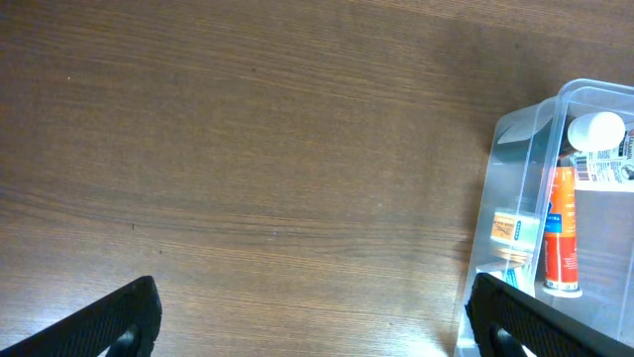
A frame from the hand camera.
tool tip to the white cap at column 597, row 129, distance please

Right now, the white cap at column 597, row 129 is 10.9 inches from the gripper tips.

